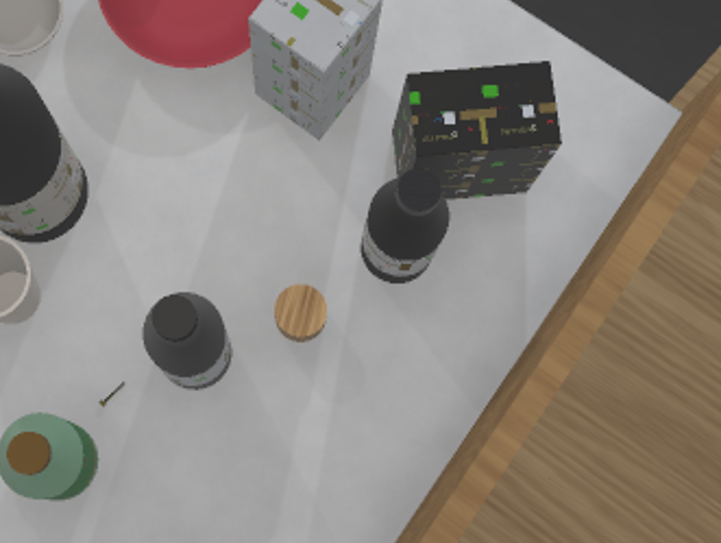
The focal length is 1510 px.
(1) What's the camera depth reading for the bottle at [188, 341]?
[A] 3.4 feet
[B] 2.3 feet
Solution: [A] 3.4 feet
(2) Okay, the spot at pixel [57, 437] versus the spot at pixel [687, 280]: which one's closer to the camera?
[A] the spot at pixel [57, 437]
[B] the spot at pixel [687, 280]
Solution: [A] the spot at pixel [57, 437]
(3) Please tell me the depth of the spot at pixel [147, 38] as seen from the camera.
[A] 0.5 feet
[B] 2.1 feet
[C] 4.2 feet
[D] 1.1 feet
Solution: [C] 4.2 feet
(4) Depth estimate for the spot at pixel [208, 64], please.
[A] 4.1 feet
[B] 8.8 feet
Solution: [A] 4.1 feet
